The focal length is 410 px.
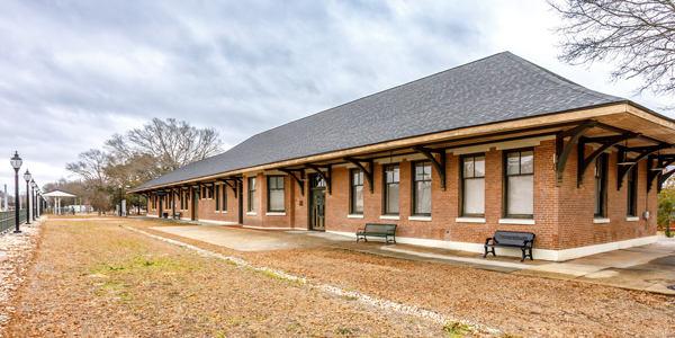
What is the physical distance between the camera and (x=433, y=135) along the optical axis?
10.7 m

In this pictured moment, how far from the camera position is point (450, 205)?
12.4m

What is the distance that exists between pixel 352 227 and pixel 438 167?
550cm

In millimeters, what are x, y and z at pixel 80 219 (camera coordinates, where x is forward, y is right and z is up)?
(37031, -23492, -4575)

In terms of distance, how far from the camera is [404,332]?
4863 mm

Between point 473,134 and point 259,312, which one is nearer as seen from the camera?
point 259,312

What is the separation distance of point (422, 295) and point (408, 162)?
7646mm

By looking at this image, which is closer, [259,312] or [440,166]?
[259,312]

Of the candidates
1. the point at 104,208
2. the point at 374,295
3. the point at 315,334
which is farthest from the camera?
the point at 104,208

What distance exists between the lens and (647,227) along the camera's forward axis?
570 inches

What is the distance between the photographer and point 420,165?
542 inches

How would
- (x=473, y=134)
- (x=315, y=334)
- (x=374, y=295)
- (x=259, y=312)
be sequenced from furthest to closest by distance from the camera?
(x=473, y=134)
(x=374, y=295)
(x=259, y=312)
(x=315, y=334)

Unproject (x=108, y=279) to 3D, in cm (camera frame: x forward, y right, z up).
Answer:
(773, -437, -212)

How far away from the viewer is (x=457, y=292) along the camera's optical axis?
7.08 m

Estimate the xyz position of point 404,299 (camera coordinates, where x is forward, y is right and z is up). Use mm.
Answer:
(6586, 1088, -2112)

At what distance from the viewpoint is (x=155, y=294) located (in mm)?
6594

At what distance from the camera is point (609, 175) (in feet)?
40.0

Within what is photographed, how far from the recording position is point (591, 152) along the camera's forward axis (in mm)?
11125

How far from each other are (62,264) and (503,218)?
36.8ft

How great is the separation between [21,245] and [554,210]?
16698mm

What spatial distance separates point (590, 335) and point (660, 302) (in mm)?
2508

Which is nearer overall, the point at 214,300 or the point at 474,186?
the point at 214,300

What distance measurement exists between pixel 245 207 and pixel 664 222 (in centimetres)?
2119
